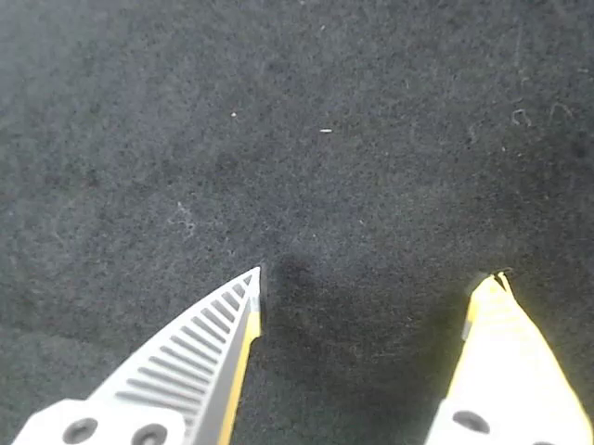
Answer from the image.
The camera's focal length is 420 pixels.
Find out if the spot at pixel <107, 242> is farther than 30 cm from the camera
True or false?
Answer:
false
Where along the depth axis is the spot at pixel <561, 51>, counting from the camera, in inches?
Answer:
4.7
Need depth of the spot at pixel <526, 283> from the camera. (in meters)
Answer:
0.130
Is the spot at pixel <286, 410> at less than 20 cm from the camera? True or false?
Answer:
true
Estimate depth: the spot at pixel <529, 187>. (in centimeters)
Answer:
12.6
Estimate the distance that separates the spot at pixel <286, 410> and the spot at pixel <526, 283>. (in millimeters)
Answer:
85
